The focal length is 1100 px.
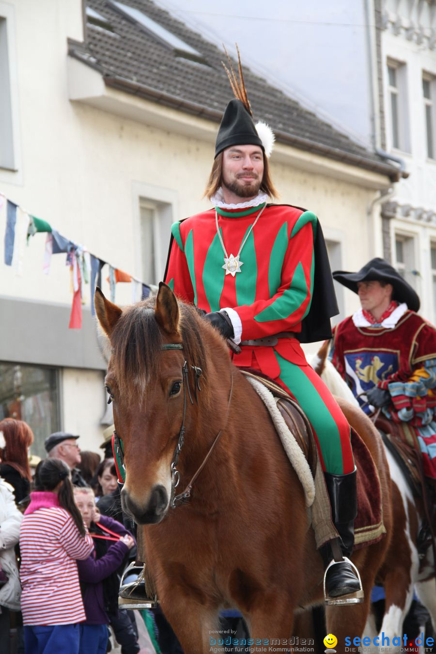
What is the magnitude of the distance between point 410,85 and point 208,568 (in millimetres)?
21473

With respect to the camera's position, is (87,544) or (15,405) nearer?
(87,544)

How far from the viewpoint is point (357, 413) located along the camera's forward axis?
672 centimetres

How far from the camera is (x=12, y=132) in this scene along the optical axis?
585 inches

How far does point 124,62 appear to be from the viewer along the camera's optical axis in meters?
17.7

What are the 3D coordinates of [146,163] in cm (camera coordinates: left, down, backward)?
(113, -259, -1728)

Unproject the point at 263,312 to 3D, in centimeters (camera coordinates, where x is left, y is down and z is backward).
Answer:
(-22, -7, -530)

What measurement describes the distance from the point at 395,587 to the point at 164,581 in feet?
12.1

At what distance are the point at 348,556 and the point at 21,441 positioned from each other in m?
3.40

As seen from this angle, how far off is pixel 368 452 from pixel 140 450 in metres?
2.27

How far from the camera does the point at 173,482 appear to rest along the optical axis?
4.34 metres

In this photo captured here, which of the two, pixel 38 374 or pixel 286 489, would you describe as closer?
pixel 286 489

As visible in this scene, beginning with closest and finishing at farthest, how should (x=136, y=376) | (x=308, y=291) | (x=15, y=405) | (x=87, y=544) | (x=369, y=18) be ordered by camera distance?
(x=136, y=376)
(x=308, y=291)
(x=87, y=544)
(x=15, y=405)
(x=369, y=18)

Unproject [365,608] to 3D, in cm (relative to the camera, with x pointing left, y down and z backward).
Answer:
(-85, 162, -630)

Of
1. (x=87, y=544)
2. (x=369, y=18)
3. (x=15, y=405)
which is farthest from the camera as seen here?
(x=369, y=18)

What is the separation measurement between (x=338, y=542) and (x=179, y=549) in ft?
2.94

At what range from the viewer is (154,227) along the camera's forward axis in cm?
1791

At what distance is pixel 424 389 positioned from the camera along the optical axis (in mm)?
8633

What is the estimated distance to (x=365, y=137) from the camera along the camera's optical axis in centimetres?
2342

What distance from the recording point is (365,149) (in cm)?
2306

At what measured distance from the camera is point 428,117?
84.1ft

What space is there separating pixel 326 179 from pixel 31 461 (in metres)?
11.8

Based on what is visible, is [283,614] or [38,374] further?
[38,374]
